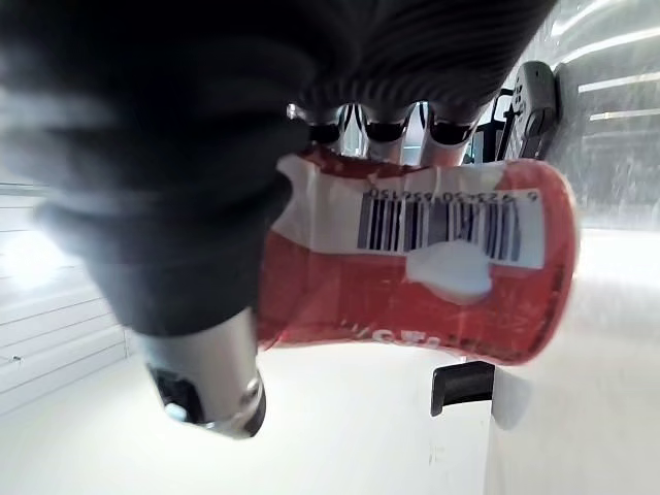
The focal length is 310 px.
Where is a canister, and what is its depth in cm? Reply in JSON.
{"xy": [433, 278], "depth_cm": 8.6}
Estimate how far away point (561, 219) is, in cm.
8.0
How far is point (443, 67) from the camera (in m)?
0.07
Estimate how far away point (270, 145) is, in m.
0.05
